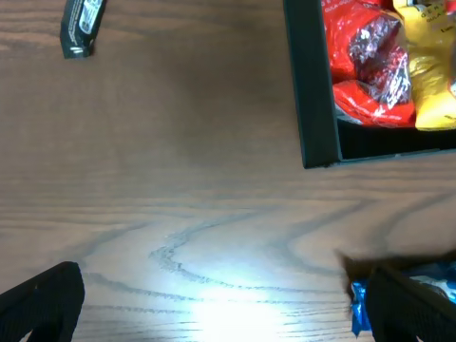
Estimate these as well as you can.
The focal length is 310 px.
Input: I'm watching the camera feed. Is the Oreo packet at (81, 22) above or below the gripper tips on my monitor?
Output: Above.
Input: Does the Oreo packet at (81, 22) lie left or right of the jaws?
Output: Left.
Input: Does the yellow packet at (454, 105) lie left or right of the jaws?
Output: Right.
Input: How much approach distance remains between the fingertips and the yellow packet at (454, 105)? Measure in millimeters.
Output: Approx. 170 millimeters.
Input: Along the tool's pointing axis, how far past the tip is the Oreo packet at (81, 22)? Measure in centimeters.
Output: Approx. 24.1 centimeters.
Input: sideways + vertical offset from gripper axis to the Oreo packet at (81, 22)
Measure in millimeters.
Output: Left: 128 millimeters, up: 72 millimeters.
